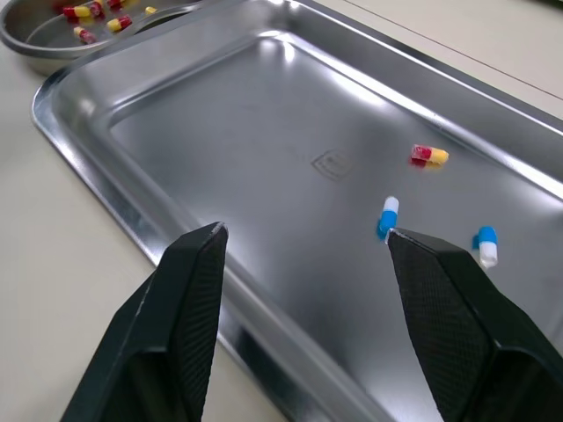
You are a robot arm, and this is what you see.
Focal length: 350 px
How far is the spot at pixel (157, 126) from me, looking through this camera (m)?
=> About 0.211 metres
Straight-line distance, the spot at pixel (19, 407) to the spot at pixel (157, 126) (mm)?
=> About 153 millimetres
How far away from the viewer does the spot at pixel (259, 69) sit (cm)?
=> About 24.8 centimetres
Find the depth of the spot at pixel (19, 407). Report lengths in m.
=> About 0.125 metres
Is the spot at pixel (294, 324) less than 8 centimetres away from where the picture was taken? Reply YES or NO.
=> NO
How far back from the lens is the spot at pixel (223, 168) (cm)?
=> About 19.3 centimetres
